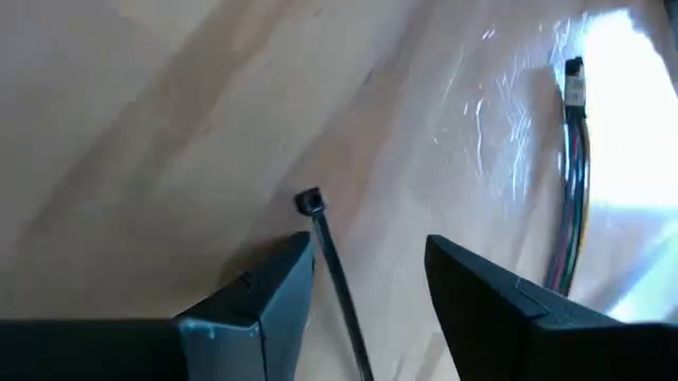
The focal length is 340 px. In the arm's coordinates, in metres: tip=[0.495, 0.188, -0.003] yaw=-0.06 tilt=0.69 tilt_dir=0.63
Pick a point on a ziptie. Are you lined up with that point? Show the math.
Ziptie: pixel (331, 259)
Spot straight below the gripper: (362, 247)
Gap right in the picture ~ -0.013 m
Gap up in the picture ~ -0.003 m
Picture right, in the arm's axes = (cos(yaw), sin(yaw)) = (cos(-0.06), sin(-0.06)) = (0.998, -0.060)
Picture up, in the arm's axes = (-sin(yaw), cos(yaw)) = (0.060, 0.998)
Move = gap right * picture right + gap up * picture up = -0.013 * (0.998, -0.060) + (-0.003) * (0.060, 0.998) = (-0.013, -0.002) m
Goal = tip + move = (0.495, 0.188) + (-0.013, -0.002) = (0.482, 0.186) m
Distance to move = sqrt((-0.013)**2 + (-0.002)**2) = 0.013 m
Lined up (within 0.02 m)? 0.013 < 0.02, so yes
